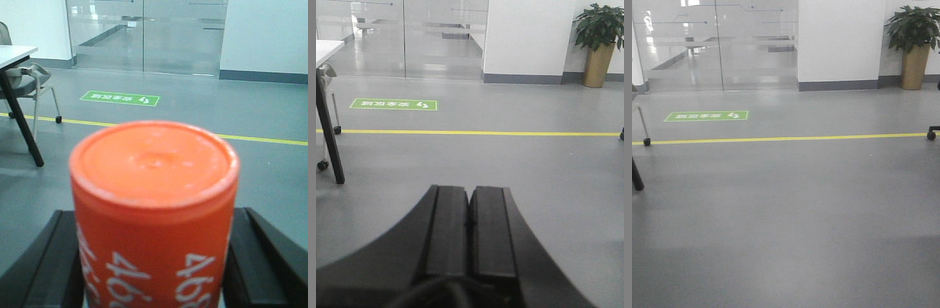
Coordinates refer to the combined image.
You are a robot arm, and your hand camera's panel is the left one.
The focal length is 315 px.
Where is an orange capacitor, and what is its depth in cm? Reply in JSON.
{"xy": [154, 212], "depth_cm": 6.9}
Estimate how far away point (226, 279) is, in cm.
8.6
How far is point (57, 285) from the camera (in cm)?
7.4
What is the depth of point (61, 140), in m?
2.394
